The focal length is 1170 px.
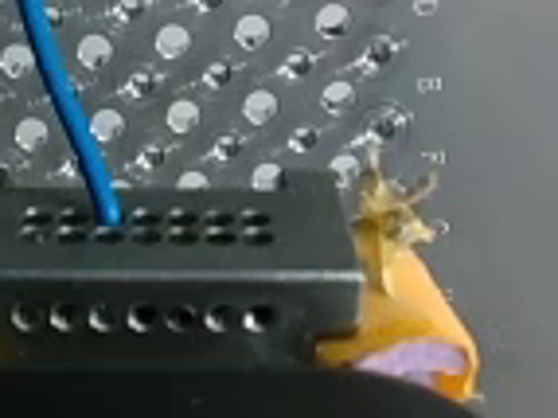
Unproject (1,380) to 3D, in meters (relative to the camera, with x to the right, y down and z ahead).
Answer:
(-0.021, 0.013, 0.089)

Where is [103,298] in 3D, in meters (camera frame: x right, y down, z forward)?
(-0.018, 0.009, 0.121)

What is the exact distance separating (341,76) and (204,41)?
36 millimetres

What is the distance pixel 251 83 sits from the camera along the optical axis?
302 mm

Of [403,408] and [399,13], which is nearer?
[403,408]

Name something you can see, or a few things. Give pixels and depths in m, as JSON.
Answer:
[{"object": "dark grey rectangular connector", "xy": [138, 279], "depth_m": 0.121}]

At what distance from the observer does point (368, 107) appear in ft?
1.00

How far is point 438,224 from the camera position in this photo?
0.32 m

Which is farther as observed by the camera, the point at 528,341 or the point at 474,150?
the point at 528,341

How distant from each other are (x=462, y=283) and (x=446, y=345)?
0.20 m

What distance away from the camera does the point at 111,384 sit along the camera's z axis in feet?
0.29

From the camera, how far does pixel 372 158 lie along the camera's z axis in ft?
1.02

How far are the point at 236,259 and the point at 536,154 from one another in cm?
20.4

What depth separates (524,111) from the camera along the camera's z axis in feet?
1.02

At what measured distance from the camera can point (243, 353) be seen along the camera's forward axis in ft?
0.41

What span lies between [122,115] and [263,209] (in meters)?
0.18

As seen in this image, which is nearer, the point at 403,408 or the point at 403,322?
the point at 403,408

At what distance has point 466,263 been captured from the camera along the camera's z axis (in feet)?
1.07
